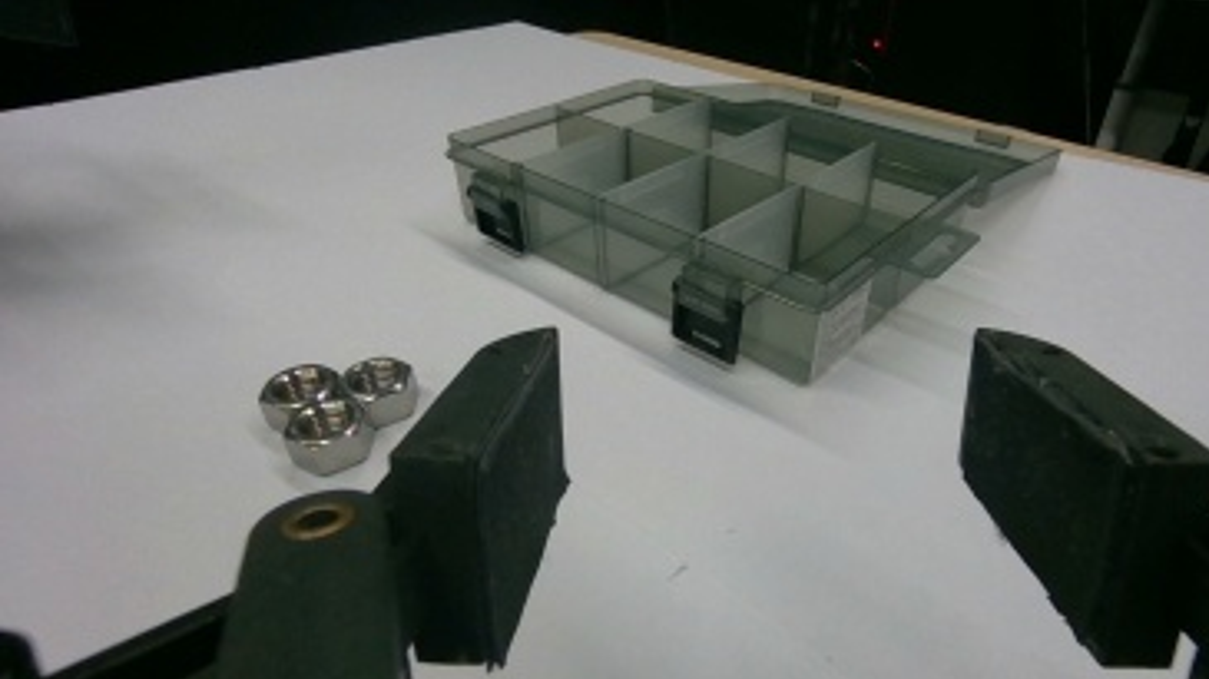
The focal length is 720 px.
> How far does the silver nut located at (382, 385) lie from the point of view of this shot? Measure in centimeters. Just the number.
22.2
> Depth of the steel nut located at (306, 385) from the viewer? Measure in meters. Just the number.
0.221
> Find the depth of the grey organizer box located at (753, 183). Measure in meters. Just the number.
0.299
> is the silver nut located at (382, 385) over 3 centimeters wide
No.
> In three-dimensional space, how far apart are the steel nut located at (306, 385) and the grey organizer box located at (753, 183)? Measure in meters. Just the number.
0.181
